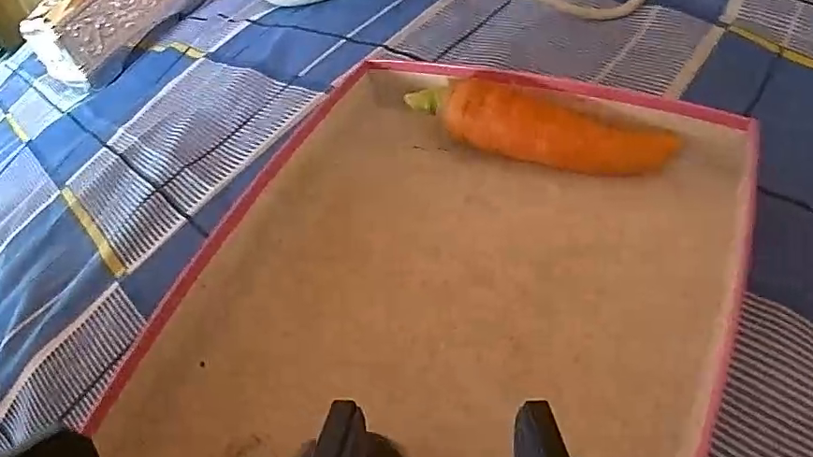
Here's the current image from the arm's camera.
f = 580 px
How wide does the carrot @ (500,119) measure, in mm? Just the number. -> 27
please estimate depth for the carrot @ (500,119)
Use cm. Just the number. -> 23.4
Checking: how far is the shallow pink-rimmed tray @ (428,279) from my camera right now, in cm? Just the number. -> 22.2
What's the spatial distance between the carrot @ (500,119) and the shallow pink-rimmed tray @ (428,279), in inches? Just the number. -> 2.9
